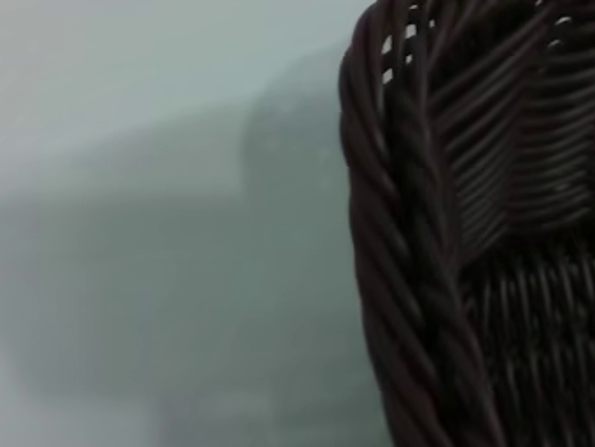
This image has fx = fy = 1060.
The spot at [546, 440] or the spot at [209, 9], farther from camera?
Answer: spot at [209, 9]
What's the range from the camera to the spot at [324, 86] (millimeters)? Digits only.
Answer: 293
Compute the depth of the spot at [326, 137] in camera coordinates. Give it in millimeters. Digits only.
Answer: 288
